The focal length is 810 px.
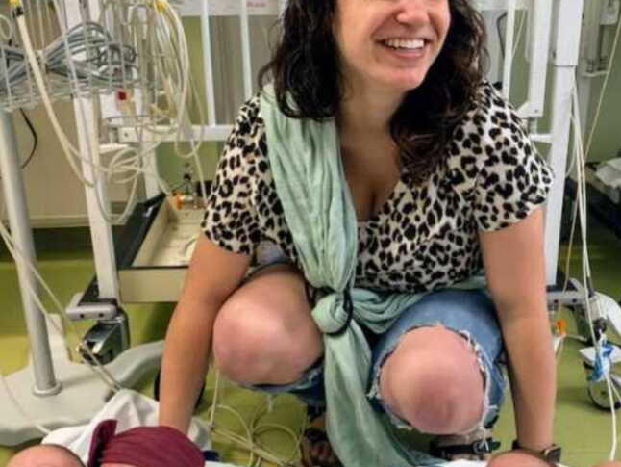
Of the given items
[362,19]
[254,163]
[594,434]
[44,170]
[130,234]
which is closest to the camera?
[362,19]

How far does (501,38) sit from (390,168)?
2.45 ft

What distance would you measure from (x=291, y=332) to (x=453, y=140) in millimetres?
373

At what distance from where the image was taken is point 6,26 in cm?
123

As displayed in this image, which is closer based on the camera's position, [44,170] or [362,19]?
[362,19]

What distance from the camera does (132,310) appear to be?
205 centimetres

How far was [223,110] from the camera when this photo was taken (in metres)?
2.08

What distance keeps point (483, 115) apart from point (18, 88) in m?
0.66

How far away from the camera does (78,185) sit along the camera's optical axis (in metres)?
2.27

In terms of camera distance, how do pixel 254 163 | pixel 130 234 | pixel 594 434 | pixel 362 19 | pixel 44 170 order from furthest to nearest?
pixel 44 170, pixel 130 234, pixel 594 434, pixel 254 163, pixel 362 19

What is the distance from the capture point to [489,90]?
1188mm

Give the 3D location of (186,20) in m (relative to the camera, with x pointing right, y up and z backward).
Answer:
(-0.32, 0.56, -2.14)

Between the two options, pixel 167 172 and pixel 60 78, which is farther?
pixel 167 172

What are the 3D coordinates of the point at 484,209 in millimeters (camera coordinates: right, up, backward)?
(250, 34, -1146)

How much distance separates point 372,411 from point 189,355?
30 centimetres

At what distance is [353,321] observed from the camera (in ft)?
4.03

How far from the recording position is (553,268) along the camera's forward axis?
1.65m

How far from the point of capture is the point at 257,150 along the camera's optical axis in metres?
1.23

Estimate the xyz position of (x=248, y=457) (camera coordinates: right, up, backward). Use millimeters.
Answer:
(-113, -408, -1464)

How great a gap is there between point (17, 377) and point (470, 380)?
35.1 inches

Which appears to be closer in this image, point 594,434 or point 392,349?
point 392,349

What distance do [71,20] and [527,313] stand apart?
3.03 ft

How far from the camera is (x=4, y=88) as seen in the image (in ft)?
3.75
